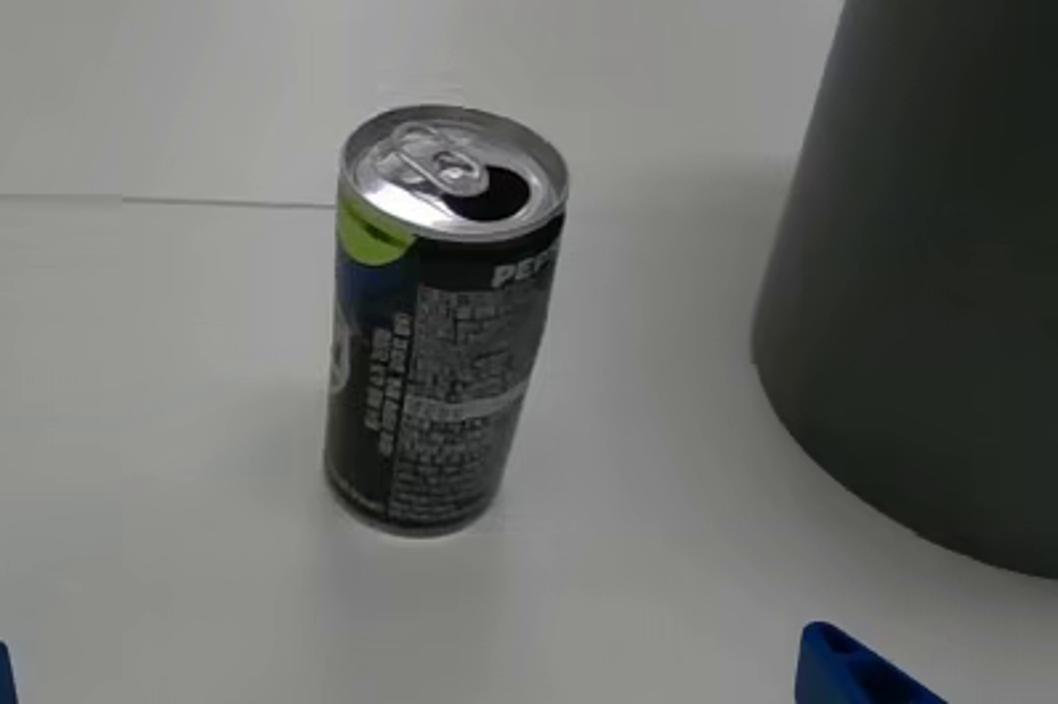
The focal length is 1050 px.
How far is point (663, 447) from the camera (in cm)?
32.3
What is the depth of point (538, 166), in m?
0.241
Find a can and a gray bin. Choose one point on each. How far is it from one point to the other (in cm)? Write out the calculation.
Can: pixel (445, 320), depth ~ 23.3 cm
Gray bin: pixel (942, 123), depth ~ 24.7 cm
Gap across the image ~ 12.8 cm
Depth gap = 24.7 - 23.3 = 1.4 cm
Straight-line distance = sqrt(gap across the image**2 + depth gap**2) = sqrt(12.8**2 + 1.4**2) = 12.9 cm
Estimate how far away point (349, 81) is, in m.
0.462
